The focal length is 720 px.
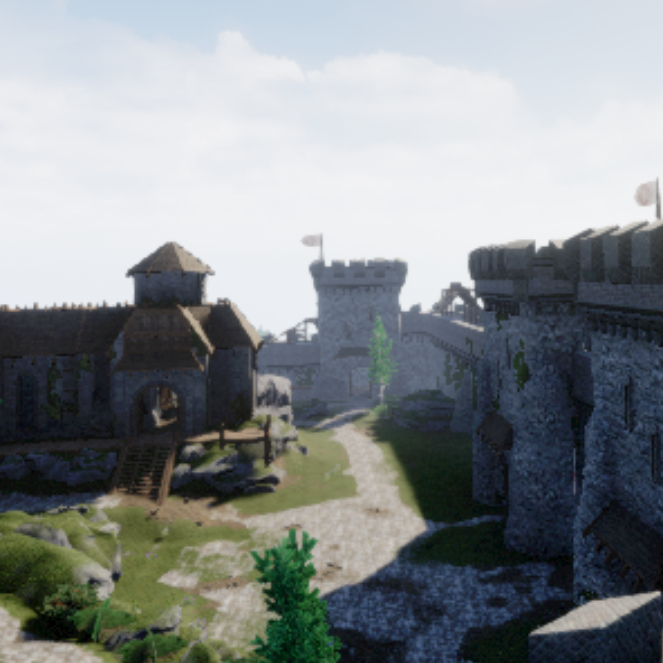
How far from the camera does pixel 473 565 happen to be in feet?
129

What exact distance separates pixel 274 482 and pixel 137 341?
14025mm

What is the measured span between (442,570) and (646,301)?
21172 mm

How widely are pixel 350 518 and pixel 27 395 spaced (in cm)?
2674

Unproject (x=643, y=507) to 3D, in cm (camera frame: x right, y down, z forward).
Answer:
(1161, 650, 2550)

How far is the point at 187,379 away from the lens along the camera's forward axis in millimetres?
55707

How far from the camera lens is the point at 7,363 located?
192 ft

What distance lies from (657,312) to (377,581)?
71.7 feet

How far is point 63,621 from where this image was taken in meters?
32.2

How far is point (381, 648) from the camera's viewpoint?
104ft

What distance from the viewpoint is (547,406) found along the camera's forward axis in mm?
39524

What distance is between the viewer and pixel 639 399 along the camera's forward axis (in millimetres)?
25324

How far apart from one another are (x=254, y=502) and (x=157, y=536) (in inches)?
286

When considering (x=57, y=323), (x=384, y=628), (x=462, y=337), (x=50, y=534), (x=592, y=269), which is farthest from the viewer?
(x=462, y=337)

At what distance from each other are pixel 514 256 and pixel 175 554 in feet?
81.9

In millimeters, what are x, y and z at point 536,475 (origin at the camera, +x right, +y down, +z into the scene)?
(11635, 8000, 39531)

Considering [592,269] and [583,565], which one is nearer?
[592,269]

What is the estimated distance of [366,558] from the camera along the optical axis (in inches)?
1607

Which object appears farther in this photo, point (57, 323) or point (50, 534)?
point (57, 323)

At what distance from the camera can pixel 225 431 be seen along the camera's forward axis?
184 ft

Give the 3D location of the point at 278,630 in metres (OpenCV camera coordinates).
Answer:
(-0.62, 4.44, 11.76)

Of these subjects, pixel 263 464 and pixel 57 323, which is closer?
pixel 263 464

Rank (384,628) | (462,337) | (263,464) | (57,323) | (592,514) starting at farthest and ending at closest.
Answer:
(462,337), (57,323), (263,464), (384,628), (592,514)
